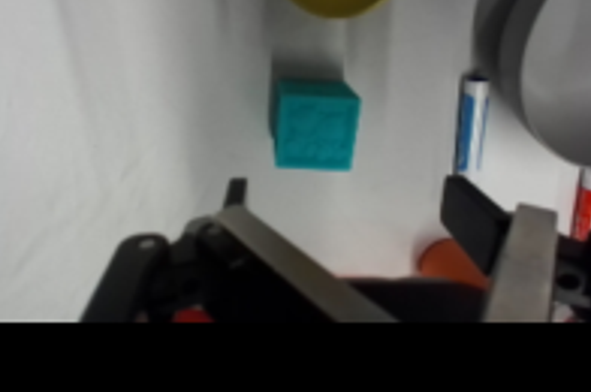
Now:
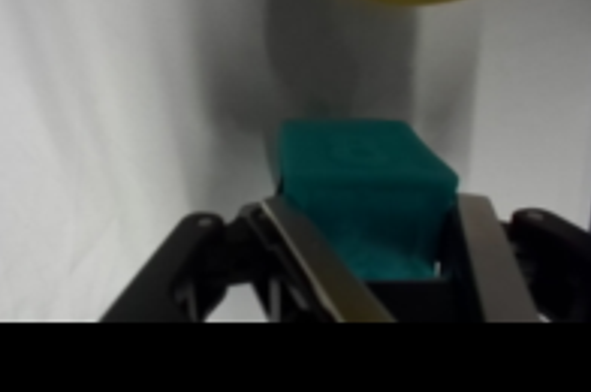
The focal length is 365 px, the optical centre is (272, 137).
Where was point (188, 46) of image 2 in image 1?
[212, 31]
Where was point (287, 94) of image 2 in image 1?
[271, 64]
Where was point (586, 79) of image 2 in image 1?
[445, 63]
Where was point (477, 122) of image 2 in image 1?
[384, 86]
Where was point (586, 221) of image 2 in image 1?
[450, 152]
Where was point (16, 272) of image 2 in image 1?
[84, 178]
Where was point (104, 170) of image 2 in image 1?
[151, 108]
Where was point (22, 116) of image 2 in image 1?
[102, 69]
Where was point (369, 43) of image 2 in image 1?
[321, 35]
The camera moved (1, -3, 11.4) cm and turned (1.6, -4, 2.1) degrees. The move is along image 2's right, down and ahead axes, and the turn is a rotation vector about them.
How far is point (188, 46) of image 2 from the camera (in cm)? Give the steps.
In image 1: (212, 31)
Lens distortion: small
Corrected for the turn = (212, 31) rotated by (-1.6, 4, -2.1) degrees = (235, 45)
Shift in x = 235 - 188 = 47 px
Pixels from centre = 235 - 272 = -37 px
Depth = (focal length × move right - pixels from centre × move ahead) / shift = (365 × 1 - (-37) × 11.4) / 47 = (365 - (-421.8)) / 47 = 786.8 / 47 = 16.7 cm
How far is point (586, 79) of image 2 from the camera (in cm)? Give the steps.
In image 1: (445, 63)
Lens distortion: small
Corrected for the turn = (445, 63) rotated by (-1.6, 4, -2.1) degrees = (473, 64)
Shift in x = 473 - 586 = -113 px
Pixels from centre = 473 - 272 = 201 px
Depth = (focal length × move right - pixels from centre × move ahead) / shift = (365 × 1 - 201 × 11.4) / (-113) = (365 - 2291.4) / (-113) = -1926.4 / (-113) = 17.0 cm
